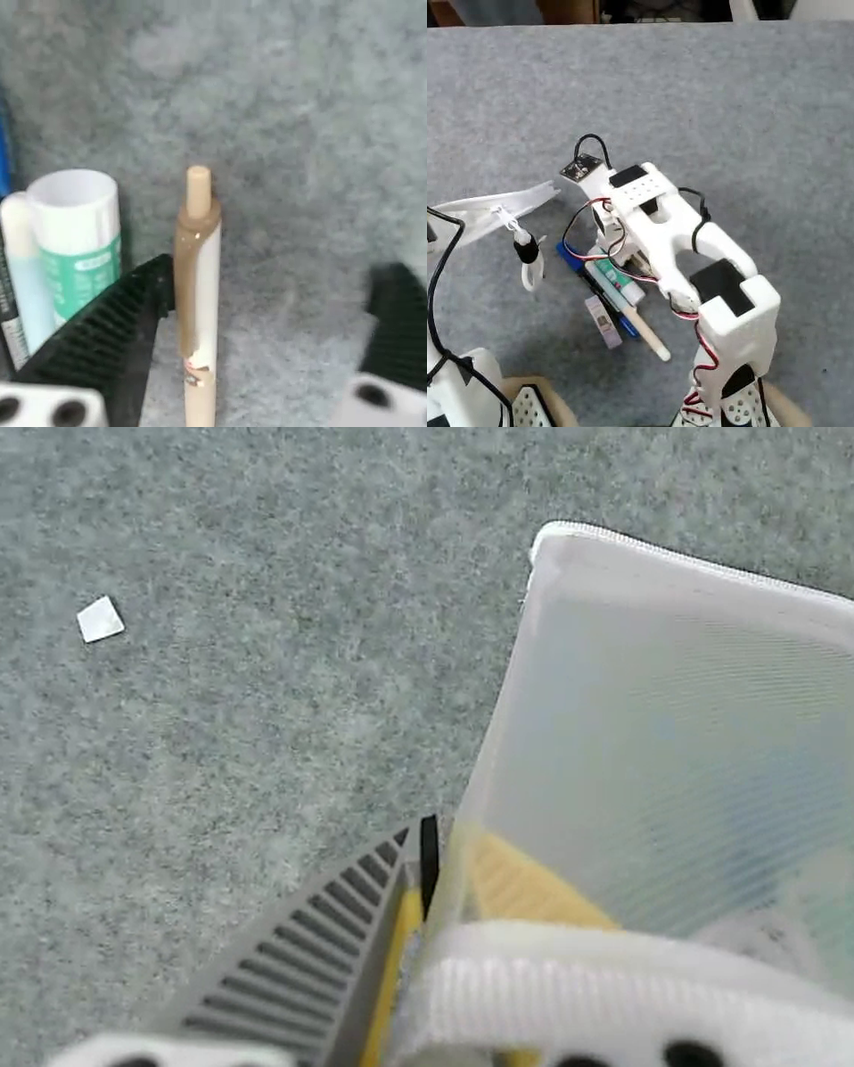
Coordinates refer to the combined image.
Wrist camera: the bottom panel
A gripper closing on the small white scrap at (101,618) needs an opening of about 1.5 cm.
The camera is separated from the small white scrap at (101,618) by 23.0 cm.
